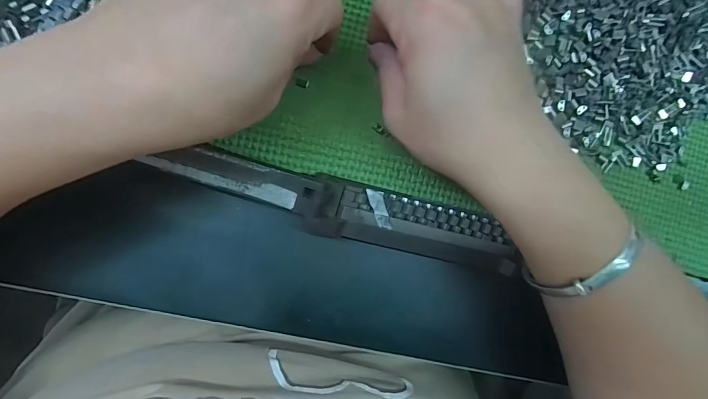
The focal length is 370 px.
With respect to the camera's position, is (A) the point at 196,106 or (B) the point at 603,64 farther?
(B) the point at 603,64

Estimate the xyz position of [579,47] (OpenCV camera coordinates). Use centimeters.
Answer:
(14.1, -9.5, 23.3)

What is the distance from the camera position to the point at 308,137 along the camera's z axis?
8.41 inches

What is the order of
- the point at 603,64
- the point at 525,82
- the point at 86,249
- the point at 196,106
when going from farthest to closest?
the point at 603,64 > the point at 86,249 > the point at 525,82 > the point at 196,106

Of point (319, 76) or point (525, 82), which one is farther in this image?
point (319, 76)

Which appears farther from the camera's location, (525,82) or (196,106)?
(525,82)

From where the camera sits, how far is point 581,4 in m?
0.238

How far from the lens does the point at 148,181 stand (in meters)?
0.204

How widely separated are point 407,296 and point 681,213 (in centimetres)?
19.8

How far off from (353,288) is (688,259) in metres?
0.231

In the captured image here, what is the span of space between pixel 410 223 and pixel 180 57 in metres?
0.141

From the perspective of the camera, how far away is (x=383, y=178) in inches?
8.65

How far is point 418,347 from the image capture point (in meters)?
0.234

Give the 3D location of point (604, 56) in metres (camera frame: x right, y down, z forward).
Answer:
(0.157, -0.089, 0.232)

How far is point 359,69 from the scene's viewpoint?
21.9 centimetres

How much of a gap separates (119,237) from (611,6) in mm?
328

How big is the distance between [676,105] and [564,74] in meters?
0.087

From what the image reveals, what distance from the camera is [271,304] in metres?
0.219

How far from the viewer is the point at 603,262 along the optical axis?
0.518 feet

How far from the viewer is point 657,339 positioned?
195 mm

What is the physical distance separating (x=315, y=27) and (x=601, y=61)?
189 mm

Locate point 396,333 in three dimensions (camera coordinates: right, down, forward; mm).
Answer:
(27, 84, 233)

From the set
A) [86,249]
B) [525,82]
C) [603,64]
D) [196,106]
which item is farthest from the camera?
[603,64]
